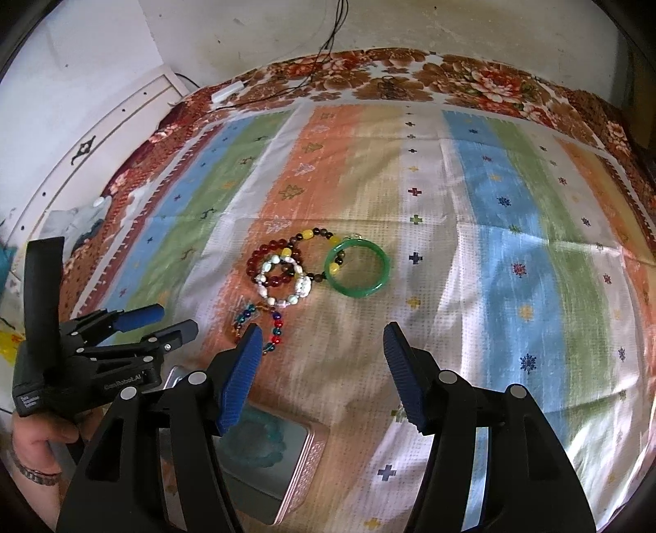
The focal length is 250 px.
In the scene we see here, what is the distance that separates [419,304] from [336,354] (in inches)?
3.95

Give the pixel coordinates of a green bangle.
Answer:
(361,267)

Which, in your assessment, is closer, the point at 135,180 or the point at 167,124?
the point at 135,180

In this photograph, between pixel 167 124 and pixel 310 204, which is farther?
pixel 167 124

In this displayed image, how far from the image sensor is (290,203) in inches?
14.78

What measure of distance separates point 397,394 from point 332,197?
278 mm

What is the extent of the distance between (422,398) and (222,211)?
1.339 ft

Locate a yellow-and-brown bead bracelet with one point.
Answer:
[308, 236]

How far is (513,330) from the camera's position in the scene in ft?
0.692

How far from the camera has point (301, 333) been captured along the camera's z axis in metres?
0.260

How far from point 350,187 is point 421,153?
0.155 m

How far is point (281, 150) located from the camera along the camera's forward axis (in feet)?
1.543

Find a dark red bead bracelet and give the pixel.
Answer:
(256, 263)

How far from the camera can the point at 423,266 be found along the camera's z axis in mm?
274

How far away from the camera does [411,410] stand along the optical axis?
0.245 ft

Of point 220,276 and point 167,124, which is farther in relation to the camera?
point 167,124

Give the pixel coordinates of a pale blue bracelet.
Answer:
(263, 447)

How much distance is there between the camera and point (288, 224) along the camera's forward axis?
35.1 centimetres

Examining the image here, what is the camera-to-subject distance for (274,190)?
40.2 cm

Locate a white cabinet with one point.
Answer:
[103,123]

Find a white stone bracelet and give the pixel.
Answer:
(301, 287)

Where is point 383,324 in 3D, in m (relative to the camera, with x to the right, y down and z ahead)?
(0.058, 0.056, 0.250)

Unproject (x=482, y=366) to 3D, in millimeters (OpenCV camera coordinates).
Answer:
(154, 97, 201)
